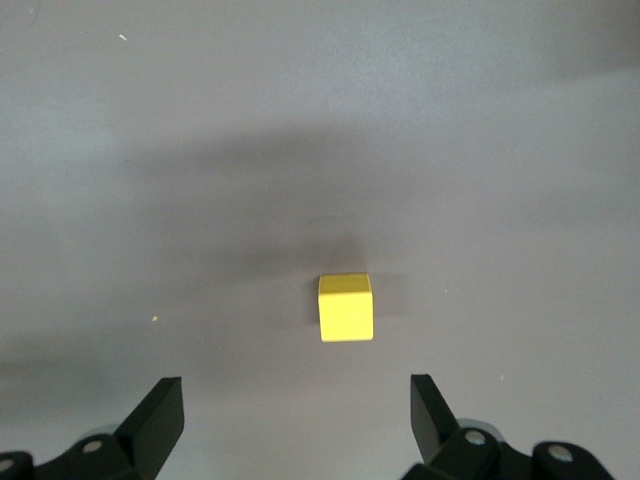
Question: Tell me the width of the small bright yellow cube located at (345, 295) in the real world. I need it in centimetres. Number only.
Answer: 4.9

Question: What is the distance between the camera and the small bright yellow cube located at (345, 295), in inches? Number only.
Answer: 14.0

